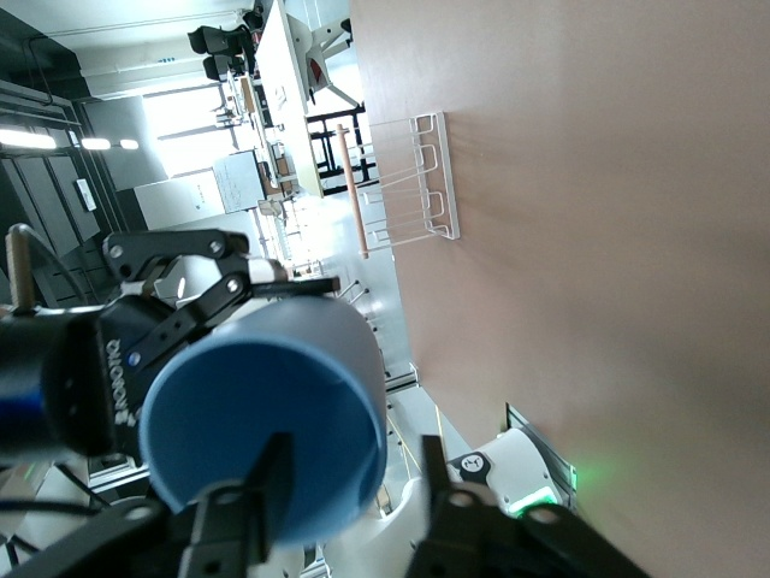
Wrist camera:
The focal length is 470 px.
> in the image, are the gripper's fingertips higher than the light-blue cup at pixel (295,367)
No
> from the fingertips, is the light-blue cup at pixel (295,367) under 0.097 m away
Yes
